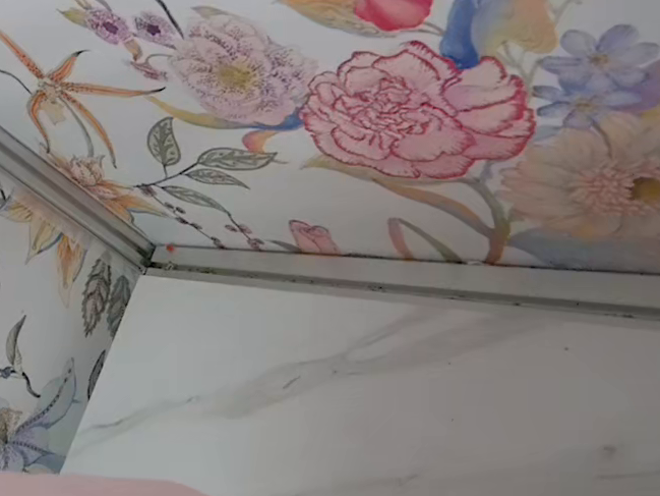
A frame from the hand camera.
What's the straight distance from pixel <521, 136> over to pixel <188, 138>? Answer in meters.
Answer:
0.258 m
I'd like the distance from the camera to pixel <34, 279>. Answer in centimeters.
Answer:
76.3 cm
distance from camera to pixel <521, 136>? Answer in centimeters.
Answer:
48.6 cm
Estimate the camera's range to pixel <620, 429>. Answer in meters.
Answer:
0.511 m
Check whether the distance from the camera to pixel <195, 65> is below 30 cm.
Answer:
No
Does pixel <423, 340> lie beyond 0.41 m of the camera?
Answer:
Yes
